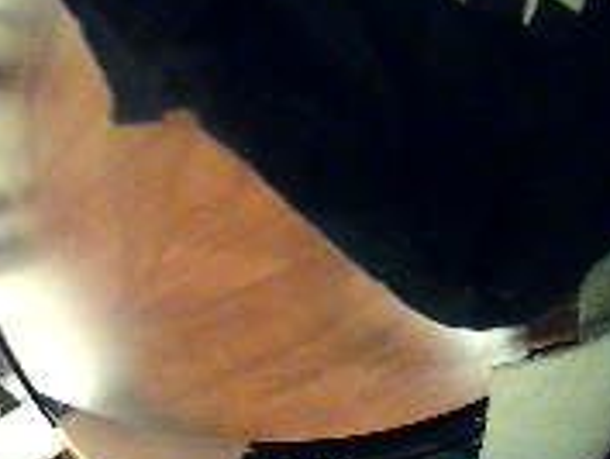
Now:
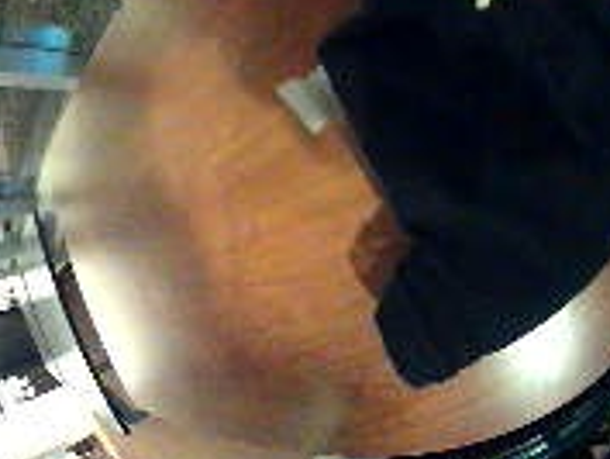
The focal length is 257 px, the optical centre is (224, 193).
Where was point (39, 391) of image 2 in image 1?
[3, 411]
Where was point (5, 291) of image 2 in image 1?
out of view
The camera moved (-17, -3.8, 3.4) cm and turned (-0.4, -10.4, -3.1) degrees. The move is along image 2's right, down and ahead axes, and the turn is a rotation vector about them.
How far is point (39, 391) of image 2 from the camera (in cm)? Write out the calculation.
Same point in image 1: (3, 411)
Lens distortion: too large to triangulate
Estimated depth ≈ 374.5 cm
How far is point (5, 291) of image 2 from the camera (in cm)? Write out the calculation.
Same point in image 1: out of view, so can't triangulate
Estimated depth ≈ 313.6 cm
